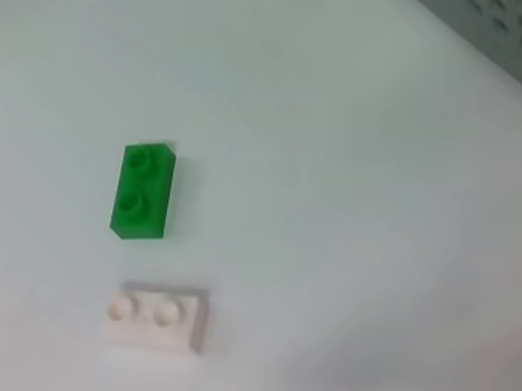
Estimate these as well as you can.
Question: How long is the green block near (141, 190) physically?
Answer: roughly 3.3 centimetres

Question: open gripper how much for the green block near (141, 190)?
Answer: roughly 1.9 centimetres

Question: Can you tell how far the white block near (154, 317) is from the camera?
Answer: roughly 27.9 centimetres

